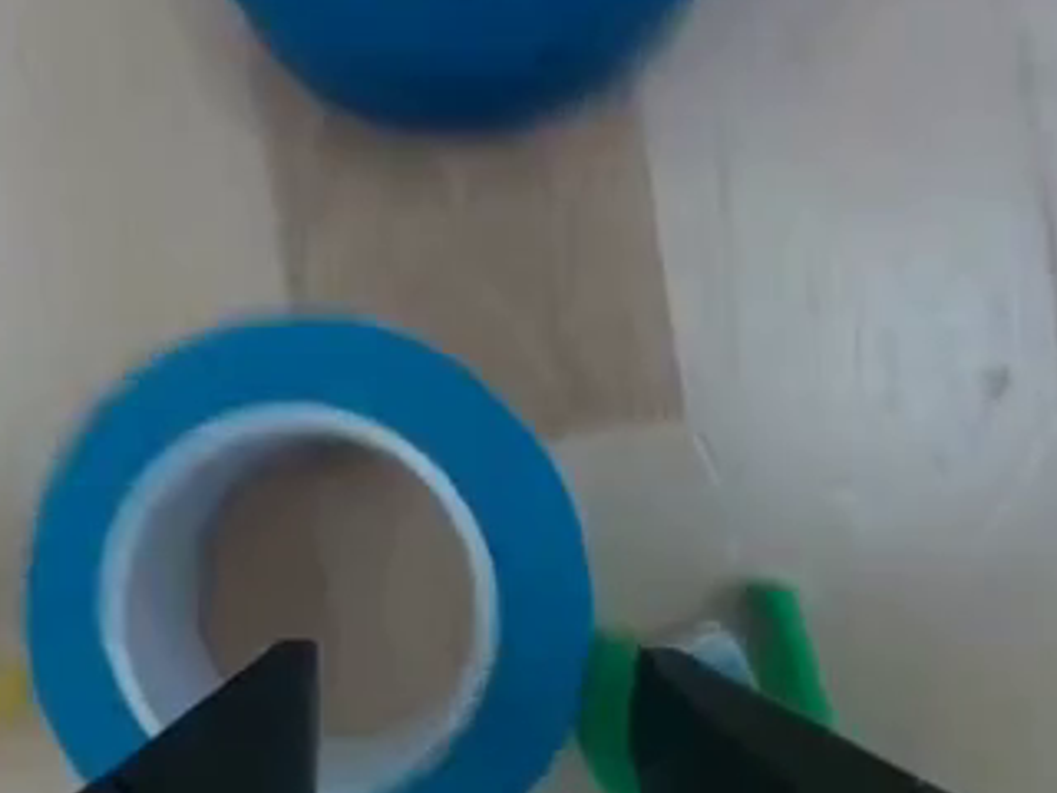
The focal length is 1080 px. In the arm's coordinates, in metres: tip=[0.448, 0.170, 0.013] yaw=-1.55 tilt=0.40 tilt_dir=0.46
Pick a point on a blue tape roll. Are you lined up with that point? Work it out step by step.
Blue tape roll: pixel (308, 579)
Where the gripper would land: (483, 685)
Gap right in the picture ≈ -0.024 m
Gap up in the picture ≈ 0.009 m
Picture right, in the arm's axes = (cos(yaw), sin(yaw)) = (cos(-1.55), sin(-1.55)) = (0.021, -1.000)
Picture up, in the arm's axes = (-sin(yaw), cos(yaw)) = (1.000, 0.021)
Move = gap right × picture right + gap up × picture up = -0.024 × (0.021, -1.000) + 0.009 × (1.000, 0.021) = (0.008, 0.024) m
New position = tip + move = (0.448, 0.170) + (0.008, 0.024) = (0.456, 0.194) m
Length of the move = √(0.008² + 0.024²) = 0.025 m
Lined up (within 0.02 m)? 0.025 ≥ 0.02, so no
